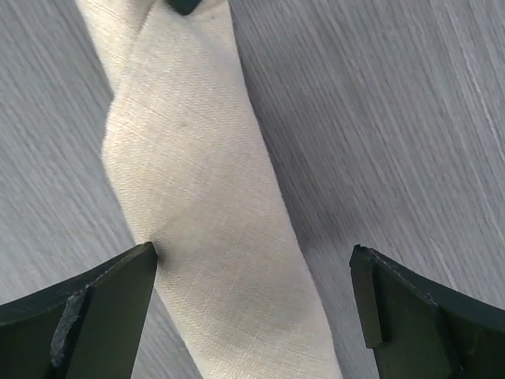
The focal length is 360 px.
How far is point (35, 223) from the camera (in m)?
0.187
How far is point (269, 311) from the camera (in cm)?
15.8
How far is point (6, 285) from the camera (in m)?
0.194
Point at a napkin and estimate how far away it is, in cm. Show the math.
Location: (202, 195)
Endpoints: (134, 239), (280, 193)
Apparent span = sqrt((280 - 134)**2 + (239 - 193)**2) = 153 px
True span ~ 6.6 cm
Depth = focal length * true span / apparent span = 360 * 6.6 / 153 = 15.5 cm
